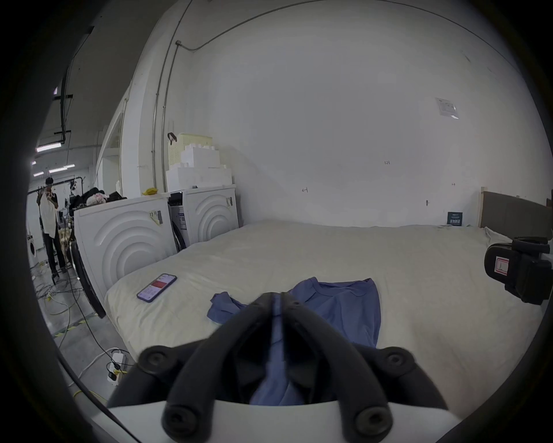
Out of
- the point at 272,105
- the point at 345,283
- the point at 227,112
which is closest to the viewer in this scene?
the point at 345,283

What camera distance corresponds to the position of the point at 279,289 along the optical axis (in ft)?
1.497

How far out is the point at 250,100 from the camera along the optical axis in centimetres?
124.1

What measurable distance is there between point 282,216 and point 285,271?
85.8 centimetres

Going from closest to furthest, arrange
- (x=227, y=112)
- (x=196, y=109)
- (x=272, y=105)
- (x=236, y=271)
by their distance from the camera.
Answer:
(x=236, y=271), (x=272, y=105), (x=227, y=112), (x=196, y=109)

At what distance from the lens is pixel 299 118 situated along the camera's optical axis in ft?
3.681

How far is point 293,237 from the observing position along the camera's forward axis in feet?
2.976

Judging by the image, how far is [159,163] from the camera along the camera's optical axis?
4.654 feet

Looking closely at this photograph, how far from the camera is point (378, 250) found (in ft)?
2.101

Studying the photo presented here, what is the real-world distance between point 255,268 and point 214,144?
4.813 feet

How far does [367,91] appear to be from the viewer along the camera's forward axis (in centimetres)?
84.9

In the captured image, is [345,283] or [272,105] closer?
[345,283]

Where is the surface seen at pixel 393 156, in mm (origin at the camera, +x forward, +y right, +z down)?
(915, 839, -474)

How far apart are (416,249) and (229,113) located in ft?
6.002

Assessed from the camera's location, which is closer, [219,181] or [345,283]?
[345,283]

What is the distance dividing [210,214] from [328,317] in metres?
1.022

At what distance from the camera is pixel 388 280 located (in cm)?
41.8

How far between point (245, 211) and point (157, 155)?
1.190 meters

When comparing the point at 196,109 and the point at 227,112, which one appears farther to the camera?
the point at 196,109

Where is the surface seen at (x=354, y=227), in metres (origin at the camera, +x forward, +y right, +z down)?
(1.044, 0.530, 0.039)

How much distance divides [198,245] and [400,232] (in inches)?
47.50

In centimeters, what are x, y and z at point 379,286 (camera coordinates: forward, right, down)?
(40.4, 30.6, 19.2)

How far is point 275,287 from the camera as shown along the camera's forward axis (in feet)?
1.530
